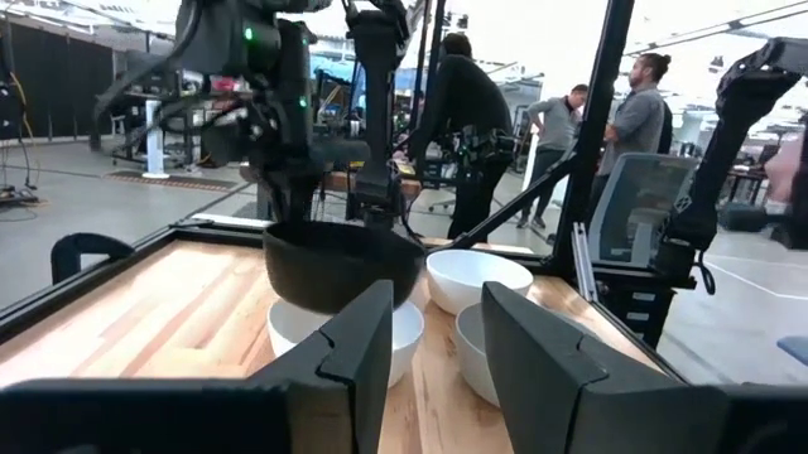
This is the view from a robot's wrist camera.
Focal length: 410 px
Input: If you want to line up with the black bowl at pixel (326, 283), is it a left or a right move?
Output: left
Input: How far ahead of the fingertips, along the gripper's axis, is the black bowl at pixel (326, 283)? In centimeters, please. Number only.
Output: 18.5
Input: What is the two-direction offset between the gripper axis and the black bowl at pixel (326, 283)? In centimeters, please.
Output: 7.2 left and 9.0 down
